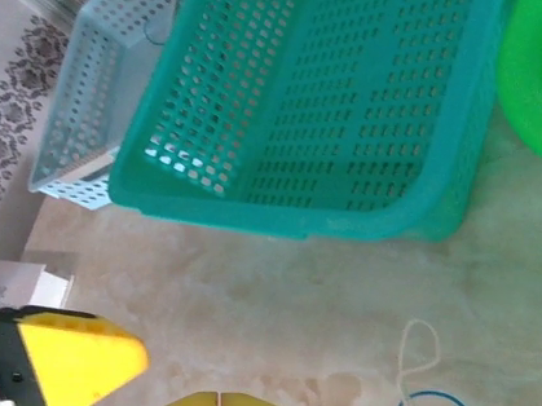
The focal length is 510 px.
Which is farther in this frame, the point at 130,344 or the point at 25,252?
the point at 25,252

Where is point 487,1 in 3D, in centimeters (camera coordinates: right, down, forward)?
(9.4, -8.8, 23.8)

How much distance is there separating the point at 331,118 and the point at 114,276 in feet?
0.884

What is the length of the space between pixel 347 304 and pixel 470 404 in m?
0.094

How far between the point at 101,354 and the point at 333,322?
15.9cm

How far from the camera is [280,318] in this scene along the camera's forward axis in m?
0.363

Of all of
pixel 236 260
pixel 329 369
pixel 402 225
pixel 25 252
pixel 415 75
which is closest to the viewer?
pixel 402 225

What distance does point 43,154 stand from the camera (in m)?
0.555

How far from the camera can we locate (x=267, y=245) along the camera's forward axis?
0.401 m

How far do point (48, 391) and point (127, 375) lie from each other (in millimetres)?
40

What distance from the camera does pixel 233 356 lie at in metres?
0.373

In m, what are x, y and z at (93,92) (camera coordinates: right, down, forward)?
(-0.227, -0.142, 0.638)

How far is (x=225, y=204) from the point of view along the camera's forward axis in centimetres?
28.7

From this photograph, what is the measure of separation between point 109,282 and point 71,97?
0.247m

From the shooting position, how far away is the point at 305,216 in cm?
24.9

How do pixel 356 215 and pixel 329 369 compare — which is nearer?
pixel 356 215

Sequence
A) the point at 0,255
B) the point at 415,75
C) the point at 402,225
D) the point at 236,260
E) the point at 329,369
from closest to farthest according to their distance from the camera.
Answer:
the point at 402,225 < the point at 329,369 < the point at 415,75 < the point at 236,260 < the point at 0,255

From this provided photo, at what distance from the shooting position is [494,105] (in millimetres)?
336

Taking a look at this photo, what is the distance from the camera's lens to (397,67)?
0.392m

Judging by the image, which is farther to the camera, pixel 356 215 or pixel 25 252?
pixel 25 252

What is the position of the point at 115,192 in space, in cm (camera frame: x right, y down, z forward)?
(-11.5, -0.8, 36.7)

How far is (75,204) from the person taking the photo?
24.62 inches

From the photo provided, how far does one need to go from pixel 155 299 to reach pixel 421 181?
11.93 inches
